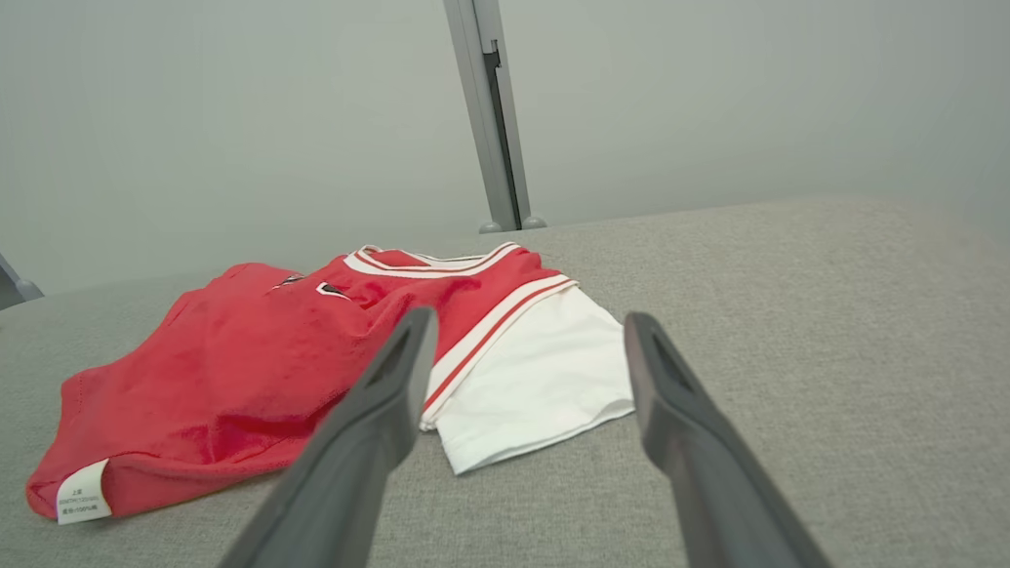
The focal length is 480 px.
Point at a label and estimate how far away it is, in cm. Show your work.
Pixel: (80, 494)
Edges: (81, 469), (84, 521)
Apparent span = √((84 − 81)² + (521 − 469)²) = 52 px
True span ≈ 2.6 cm
Distance = focal length × true span ÷ apparent span = 480 × 2.6 ÷ 52 = 24.0 cm
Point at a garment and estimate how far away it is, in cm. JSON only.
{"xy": [188, 418], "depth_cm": 26.0}
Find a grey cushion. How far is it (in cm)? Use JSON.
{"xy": [934, 388], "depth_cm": 24.0}
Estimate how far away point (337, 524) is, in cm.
6.1
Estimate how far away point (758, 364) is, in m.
0.27
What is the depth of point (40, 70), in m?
0.68
